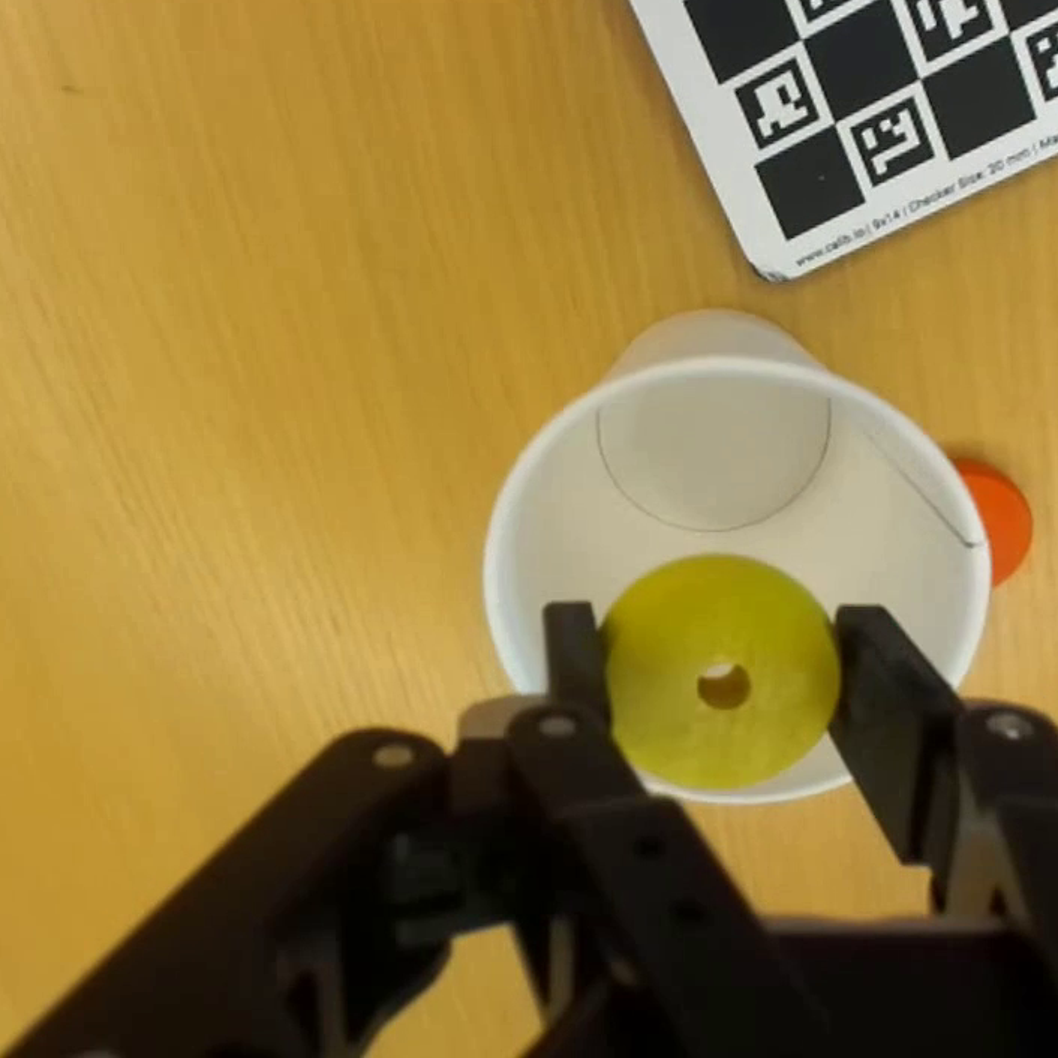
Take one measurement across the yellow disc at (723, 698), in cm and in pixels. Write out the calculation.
Actual span ~ 3.5 cm
Edges: (714, 554), (730, 790)
Span in the image = sqrt((730 - 714)**2 + (790 - 554)**2) = 237 px
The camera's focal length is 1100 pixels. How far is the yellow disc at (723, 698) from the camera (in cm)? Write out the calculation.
Depth = focal length * actual span / span in the image = 1100 * 3.5 / 237 = 16.2 cm
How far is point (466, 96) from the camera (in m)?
0.270
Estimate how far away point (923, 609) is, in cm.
21.6
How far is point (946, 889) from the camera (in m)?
0.128
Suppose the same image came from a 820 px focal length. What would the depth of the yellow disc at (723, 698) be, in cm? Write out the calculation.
Depth = focal length * actual span / span in the image = 820 * 3.5 / 237 = 12.1 cm
